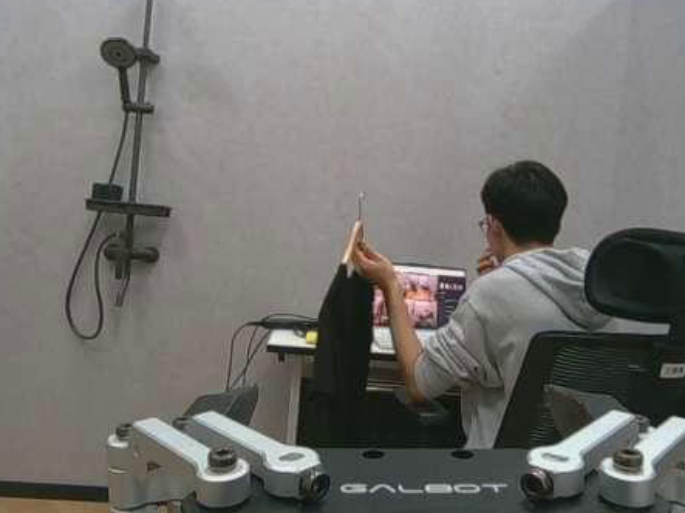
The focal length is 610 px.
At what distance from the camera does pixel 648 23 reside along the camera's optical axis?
7.101 ft

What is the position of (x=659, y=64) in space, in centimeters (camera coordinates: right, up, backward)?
(111.5, 67.9, -206.2)

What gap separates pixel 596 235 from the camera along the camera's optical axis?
7.573 ft

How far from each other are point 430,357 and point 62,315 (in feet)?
5.115

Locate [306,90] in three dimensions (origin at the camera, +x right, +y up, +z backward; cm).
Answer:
(-13.1, 62.3, -227.7)

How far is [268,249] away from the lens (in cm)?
229.2

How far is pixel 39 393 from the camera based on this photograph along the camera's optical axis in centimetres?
228.0

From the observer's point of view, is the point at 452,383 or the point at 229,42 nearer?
the point at 452,383

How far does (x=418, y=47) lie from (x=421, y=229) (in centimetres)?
69.4

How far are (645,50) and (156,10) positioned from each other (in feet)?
5.915

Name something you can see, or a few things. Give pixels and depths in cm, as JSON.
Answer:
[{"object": "garment", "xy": [345, 348], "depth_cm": 134.9}]

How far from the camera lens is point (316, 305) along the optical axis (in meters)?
2.299

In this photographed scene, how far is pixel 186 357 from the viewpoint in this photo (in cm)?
229.6

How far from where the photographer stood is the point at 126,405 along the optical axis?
7.524 feet

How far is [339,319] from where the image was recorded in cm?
135.8

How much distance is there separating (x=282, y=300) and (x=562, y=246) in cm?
110.2

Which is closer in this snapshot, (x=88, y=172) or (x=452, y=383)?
(x=452, y=383)
